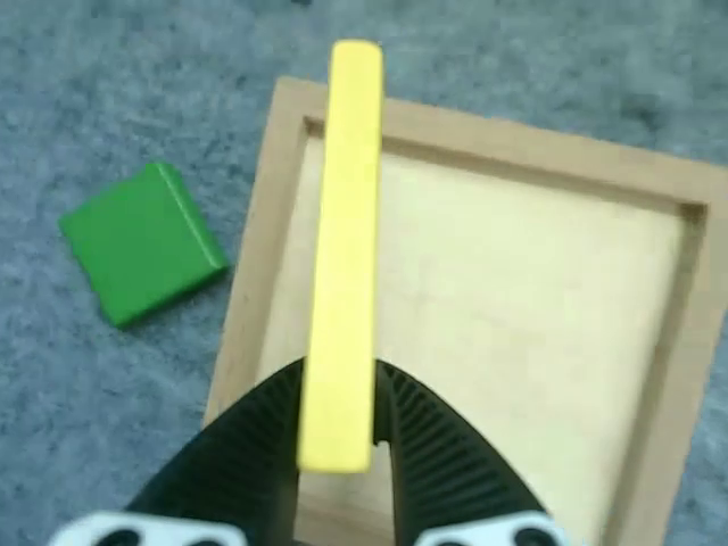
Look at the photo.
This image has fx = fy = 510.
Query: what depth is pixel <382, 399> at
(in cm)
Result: 11.0cm
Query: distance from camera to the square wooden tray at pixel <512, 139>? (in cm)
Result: 12.8cm
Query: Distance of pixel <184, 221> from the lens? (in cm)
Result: 13.7cm
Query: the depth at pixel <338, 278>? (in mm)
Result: 101mm
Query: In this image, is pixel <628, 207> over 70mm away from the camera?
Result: yes
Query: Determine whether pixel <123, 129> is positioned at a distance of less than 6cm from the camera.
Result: no
